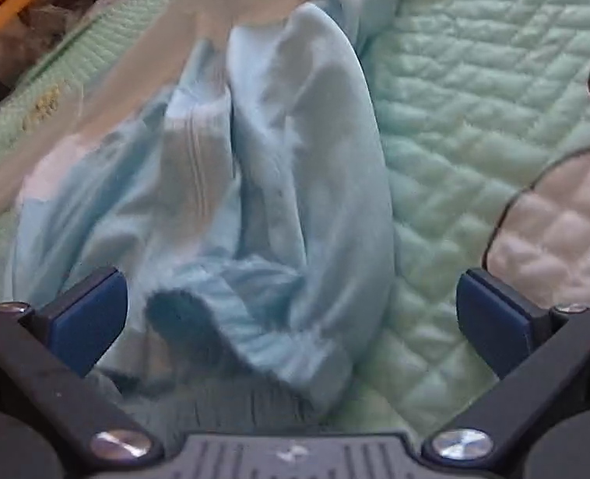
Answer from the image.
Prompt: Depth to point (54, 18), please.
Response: 83.4 in

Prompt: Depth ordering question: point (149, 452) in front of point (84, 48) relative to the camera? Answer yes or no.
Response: Yes

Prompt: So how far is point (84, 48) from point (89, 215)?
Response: 26.5 in

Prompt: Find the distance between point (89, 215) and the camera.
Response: 13.2 in

